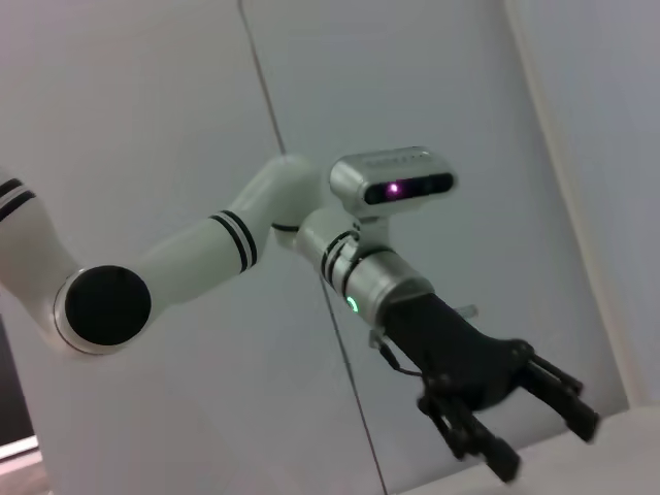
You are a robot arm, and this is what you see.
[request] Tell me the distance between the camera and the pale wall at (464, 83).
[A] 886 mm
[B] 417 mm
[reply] [A] 886 mm
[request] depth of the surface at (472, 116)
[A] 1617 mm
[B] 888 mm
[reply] [B] 888 mm
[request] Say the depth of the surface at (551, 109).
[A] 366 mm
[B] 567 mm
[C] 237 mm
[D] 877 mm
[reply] [D] 877 mm
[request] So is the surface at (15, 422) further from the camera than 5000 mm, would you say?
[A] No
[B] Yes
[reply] [A] No
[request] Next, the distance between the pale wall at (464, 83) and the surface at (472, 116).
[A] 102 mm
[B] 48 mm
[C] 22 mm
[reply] [B] 48 mm
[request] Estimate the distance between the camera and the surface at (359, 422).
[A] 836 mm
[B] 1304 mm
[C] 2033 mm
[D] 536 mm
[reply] [A] 836 mm
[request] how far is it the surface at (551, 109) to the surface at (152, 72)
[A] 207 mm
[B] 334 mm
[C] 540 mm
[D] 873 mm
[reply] [C] 540 mm
